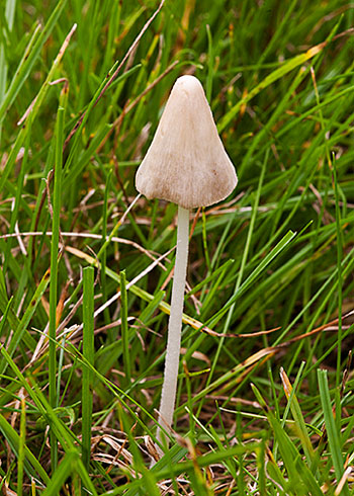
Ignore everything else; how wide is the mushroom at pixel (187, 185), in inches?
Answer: roughly 0.9 in
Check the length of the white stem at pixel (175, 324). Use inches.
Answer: roughly 2.4 in
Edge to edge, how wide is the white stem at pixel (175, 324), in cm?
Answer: roughly 0.3 cm
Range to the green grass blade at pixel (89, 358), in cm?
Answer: roughly 23.8 cm
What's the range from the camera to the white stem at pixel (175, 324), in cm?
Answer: roughly 24.4 cm
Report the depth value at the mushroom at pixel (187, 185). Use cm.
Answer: roughly 22.5 cm
